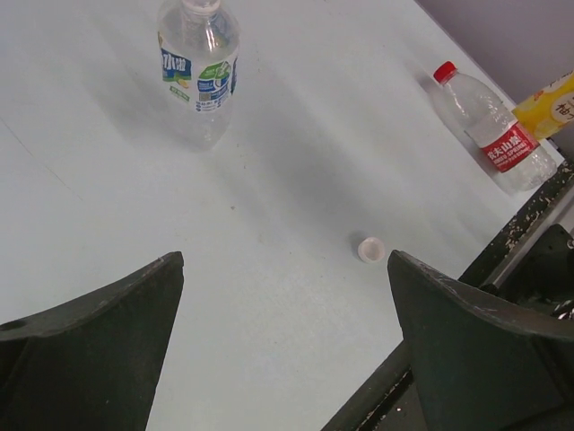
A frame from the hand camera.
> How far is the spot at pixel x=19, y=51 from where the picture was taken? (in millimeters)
419 millimeters.
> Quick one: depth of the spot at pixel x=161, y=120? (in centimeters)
43.4 centimeters.
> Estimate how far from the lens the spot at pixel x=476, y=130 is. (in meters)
0.531 meters.
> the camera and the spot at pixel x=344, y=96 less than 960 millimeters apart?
Yes.
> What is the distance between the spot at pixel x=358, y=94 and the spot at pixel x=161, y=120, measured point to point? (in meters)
0.286 meters.
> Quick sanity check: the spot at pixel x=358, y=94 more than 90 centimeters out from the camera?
No.
